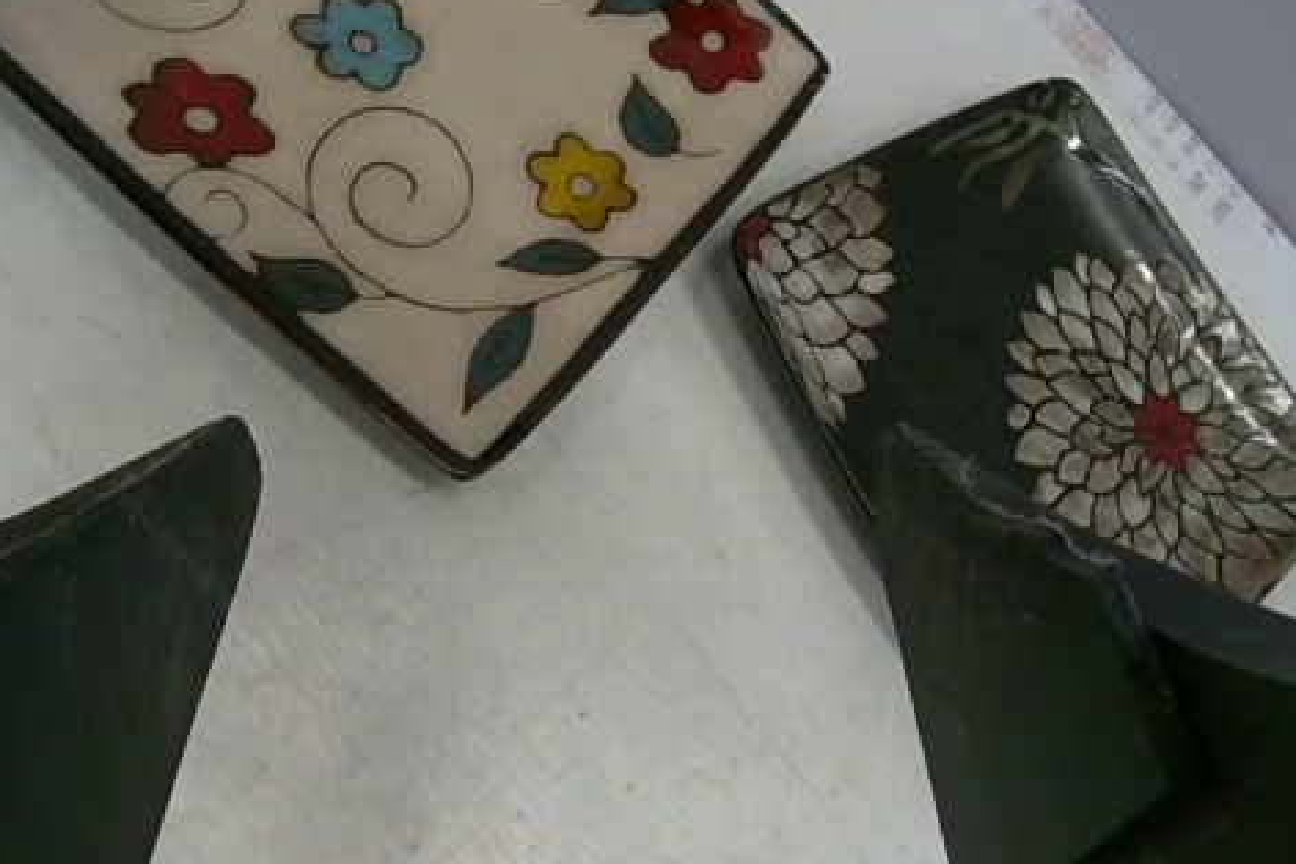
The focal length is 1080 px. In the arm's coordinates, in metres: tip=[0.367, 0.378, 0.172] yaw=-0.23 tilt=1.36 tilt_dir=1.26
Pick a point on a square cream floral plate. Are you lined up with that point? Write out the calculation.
Square cream floral plate: at (359, 12)
Where the gripper would land if lowered vertically: (371, 637)
Gap right in the image ≈ -0.026 m
Gap up in the image ≈ 0.184 m
Image right, in the arm's axes = (cos(yaw), sin(yaw)) = (cos(-0.23), sin(-0.23)) = (0.974, -0.228)
Image up, in the arm's axes = (-sin(yaw), cos(yaw)) = (0.228, 0.974)
Move = gap right * image right + gap up * image up = -0.026 * (0.974, -0.228) + 0.184 * (0.228, 0.974) = (0.017, 0.185) m
New position = tip + move = (0.367, 0.378) + (0.017, 0.185) = (0.384, 0.563) m
Length of the move = sqrt(0.017^2 + 0.185^2) = 0.186 m
Lined up (within 0.02 m)? 0.186 >= 0.02, so no
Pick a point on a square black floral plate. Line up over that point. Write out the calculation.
Square black floral plate: at (986, 287)
Where the gripper would land if lowered vertically: (371, 637)
Gap right in the image ≈ 0.204 m
Gap up in the image ≈ 0.134 m
Image right, in the arm's axes = (cos(yaw), sin(yaw)) = (cos(-0.23), sin(-0.23)) = (0.974, -0.228)
Image up, in the arm's axes = (-sin(yaw), cos(yaw)) = (0.228, 0.974)
Move = gap right * image right + gap up * image up = 0.204 * (0.974, -0.228) + 0.134 * (0.228, 0.974) = (0.229, 0.084) m
New position = tip + move = (0.367, 0.378) + (0.229, 0.084) = (0.596, 0.462) m
Length of the move = sqrt(0.229^2 + 0.084^2) = 0.244 m
Lined up before moving (within 0.02 m)? 0.244 >= 0.02, so no
